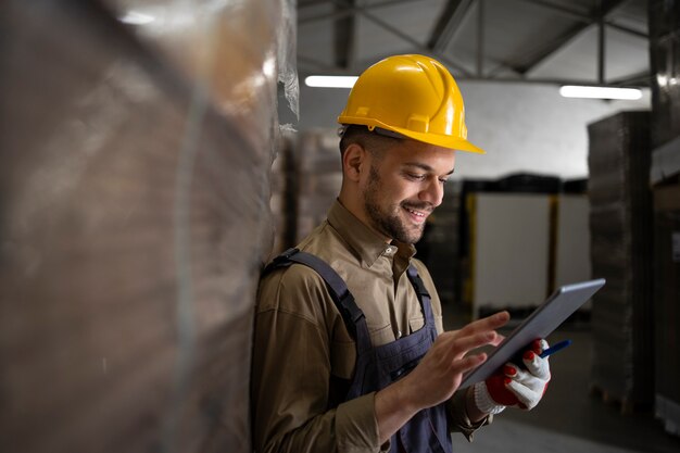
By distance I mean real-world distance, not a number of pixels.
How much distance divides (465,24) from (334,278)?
10068 mm

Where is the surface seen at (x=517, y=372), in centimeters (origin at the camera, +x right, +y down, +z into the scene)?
(38, 31, 119)

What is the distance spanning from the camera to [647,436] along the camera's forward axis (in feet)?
12.5

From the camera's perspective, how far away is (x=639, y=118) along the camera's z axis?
436 cm

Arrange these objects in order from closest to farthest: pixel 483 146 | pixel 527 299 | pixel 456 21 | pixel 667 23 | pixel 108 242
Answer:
1. pixel 108 242
2. pixel 667 23
3. pixel 527 299
4. pixel 456 21
5. pixel 483 146

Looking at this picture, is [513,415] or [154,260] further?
[513,415]

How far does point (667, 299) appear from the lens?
3811mm

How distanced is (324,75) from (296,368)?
732 cm

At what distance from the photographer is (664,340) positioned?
3834 millimetres

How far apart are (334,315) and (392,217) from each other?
29 cm

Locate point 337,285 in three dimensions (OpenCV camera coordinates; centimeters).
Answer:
(-1, 12, 114)

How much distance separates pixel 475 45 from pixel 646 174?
747 cm

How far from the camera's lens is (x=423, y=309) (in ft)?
4.60

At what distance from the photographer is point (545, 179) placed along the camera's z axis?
8.55 meters

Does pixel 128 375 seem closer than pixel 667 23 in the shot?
Yes

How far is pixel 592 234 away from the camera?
4926 millimetres

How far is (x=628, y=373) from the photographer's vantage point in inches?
168

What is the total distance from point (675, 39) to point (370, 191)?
3.39 m

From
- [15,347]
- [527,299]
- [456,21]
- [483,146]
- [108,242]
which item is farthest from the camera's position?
[483,146]

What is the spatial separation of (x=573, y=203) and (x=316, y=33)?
205 inches

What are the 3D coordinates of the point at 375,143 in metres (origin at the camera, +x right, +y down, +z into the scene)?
(0.08, -0.19, 1.31)

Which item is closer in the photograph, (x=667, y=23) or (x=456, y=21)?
(x=667, y=23)

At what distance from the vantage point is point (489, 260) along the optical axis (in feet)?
24.4
